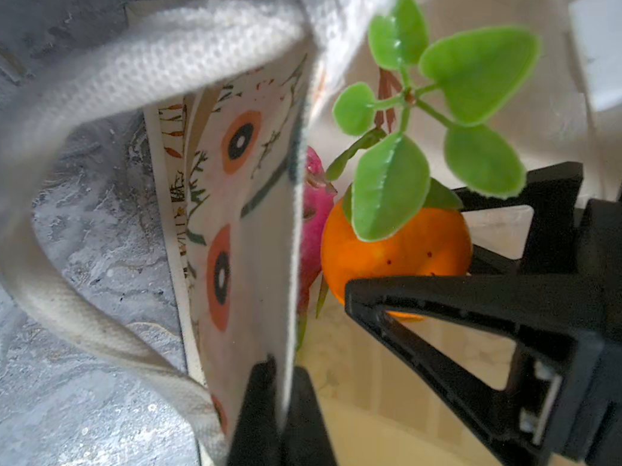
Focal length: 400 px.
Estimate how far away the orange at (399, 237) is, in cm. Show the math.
Physical size ~ 6.3 cm
Endpoints: (322, 256), (465, 222)
Size in pixels = sqrt((465 - 322)**2 + (256 - 222)**2) = 147 px
Distance = focal length * physical size / size in pixels = 400 * 6.3 / 147 = 17.1 cm
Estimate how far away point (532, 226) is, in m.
0.170
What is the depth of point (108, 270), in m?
0.295
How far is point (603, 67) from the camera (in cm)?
9.9
